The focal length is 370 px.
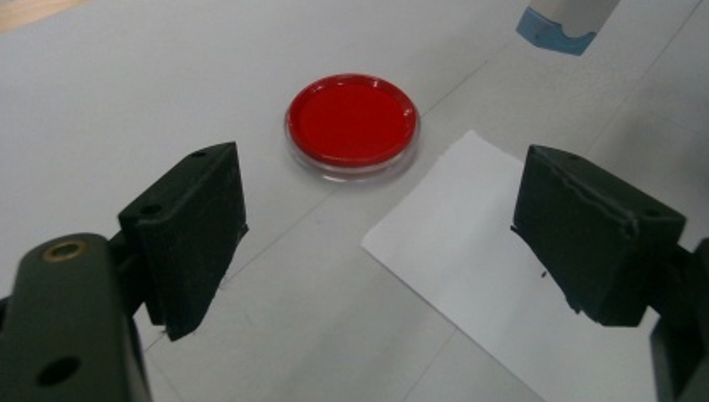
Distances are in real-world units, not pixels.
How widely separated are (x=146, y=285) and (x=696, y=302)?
8.7 cm

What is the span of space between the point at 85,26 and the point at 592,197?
369 millimetres

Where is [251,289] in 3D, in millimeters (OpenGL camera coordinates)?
(-47, -41, -169)

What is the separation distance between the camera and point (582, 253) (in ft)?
0.21

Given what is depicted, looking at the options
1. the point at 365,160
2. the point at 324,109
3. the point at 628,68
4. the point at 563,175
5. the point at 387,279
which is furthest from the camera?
the point at 628,68

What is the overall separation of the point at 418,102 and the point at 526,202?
17.6cm

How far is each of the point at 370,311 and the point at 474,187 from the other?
0.09 metres

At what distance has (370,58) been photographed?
0.27 m

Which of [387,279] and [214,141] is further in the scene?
[214,141]

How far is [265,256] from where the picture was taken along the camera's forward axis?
0.587 feet

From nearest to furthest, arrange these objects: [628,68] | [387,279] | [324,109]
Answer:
[387,279] → [324,109] → [628,68]

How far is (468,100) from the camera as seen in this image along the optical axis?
246 millimetres

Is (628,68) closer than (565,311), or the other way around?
(565,311)

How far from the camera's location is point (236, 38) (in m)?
0.28

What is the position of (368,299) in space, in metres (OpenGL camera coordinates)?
(0.007, -0.045, -0.168)

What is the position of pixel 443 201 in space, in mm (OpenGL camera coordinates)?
(48, 0, -199)

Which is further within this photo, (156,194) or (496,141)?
(496,141)

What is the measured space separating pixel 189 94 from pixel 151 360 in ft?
0.56

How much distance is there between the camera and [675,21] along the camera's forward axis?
311mm

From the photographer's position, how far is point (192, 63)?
0.868ft

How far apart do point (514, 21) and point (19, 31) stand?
0.40 m

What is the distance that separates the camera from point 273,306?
16.5cm

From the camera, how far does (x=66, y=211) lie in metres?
0.19
